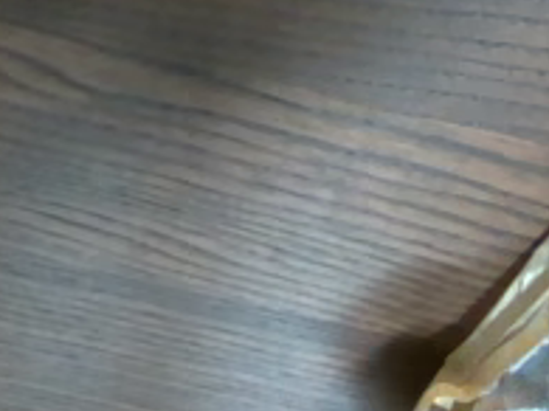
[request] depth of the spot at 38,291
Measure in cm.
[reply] 29 centimeters
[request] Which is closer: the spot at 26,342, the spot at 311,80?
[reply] the spot at 311,80
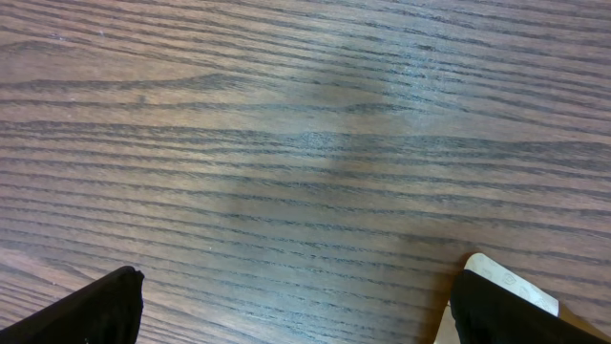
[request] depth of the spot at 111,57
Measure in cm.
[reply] 15 centimeters
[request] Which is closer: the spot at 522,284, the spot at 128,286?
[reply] the spot at 128,286
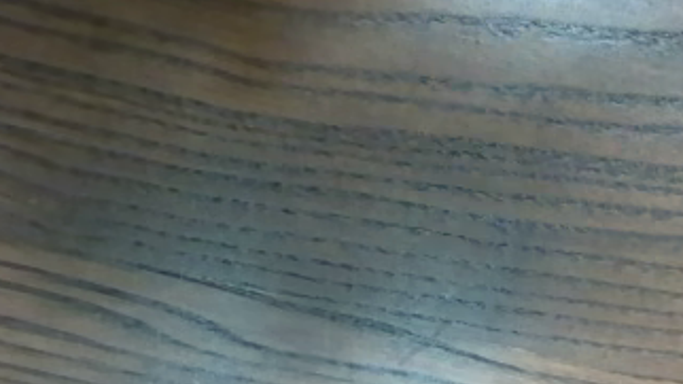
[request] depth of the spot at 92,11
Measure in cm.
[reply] 13 centimeters
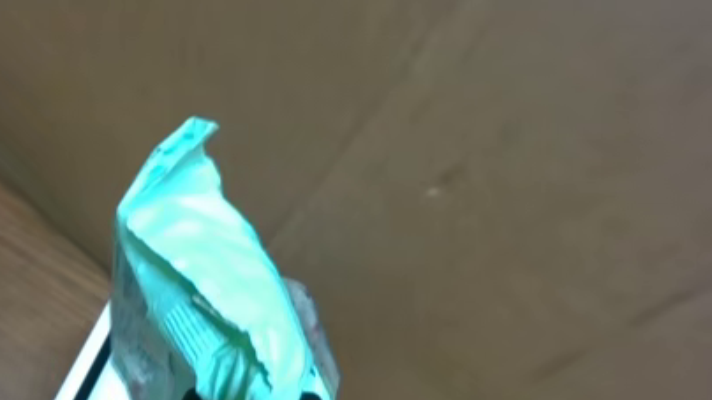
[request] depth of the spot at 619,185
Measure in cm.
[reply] 23 centimeters
